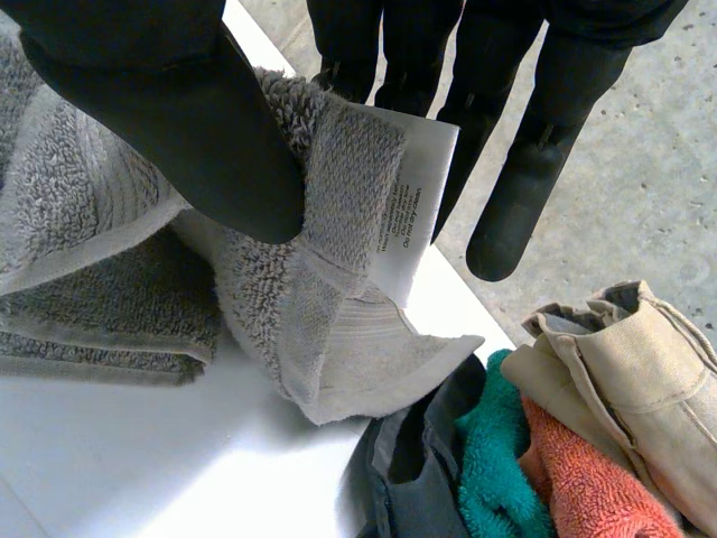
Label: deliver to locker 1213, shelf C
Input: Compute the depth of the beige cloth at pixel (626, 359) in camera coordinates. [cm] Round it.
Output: 18 centimeters
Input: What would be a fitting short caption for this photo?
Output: Robot hand holding a grey towel
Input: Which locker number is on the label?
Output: 1213
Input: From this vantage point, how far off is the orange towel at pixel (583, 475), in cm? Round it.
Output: 20 centimeters
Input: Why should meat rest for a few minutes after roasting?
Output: Resting helps the meat hold on to its juices when it is sliced.
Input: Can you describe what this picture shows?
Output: A black robotic hand holds a grey towel with a white care label over a white surface, with several other coloured fabrics nearby and a concrete-like floor behind.
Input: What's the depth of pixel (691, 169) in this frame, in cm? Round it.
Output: 49 centimeters
